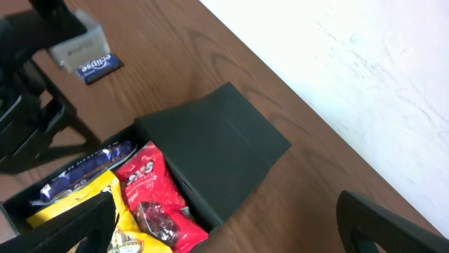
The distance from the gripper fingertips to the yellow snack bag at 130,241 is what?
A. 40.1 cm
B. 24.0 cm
B.
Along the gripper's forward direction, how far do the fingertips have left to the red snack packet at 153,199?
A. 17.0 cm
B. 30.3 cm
A.
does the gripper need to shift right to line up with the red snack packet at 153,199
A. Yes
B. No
B.
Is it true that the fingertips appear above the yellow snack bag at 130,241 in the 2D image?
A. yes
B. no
A.
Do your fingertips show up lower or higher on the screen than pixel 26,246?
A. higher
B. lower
A.
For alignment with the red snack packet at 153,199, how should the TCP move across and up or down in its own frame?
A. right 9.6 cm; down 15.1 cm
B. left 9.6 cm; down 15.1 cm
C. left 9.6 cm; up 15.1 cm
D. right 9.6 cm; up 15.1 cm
B.
